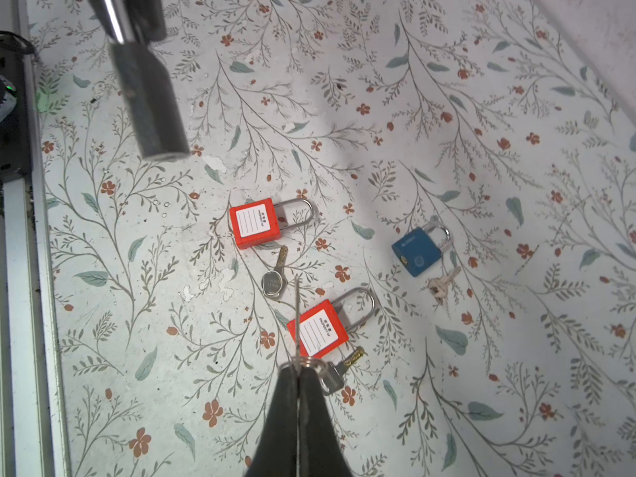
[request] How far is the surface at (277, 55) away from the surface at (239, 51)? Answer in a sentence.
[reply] The distance of the surface at (277, 55) from the surface at (239, 51) is about 5.1 centimetres.
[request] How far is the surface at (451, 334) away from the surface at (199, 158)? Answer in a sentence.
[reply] The distance of the surface at (451, 334) from the surface at (199, 158) is about 32.1 centimetres.
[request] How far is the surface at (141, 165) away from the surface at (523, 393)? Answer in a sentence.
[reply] The distance of the surface at (141, 165) from the surface at (523, 393) is about 44.9 centimetres.
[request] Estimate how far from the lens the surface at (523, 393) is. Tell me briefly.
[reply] The depth at the surface at (523, 393) is 26.9 centimetres.
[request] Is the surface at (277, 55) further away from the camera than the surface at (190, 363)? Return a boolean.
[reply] true
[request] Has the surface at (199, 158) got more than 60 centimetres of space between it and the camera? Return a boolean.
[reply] false
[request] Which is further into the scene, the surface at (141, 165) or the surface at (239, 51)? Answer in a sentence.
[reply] Between the surface at (239, 51) and the surface at (141, 165), the one that lies farther from the camera is the surface at (239, 51).
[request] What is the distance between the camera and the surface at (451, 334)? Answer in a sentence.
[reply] The distance between the lens and the surface at (451, 334) is 27.7 centimetres.
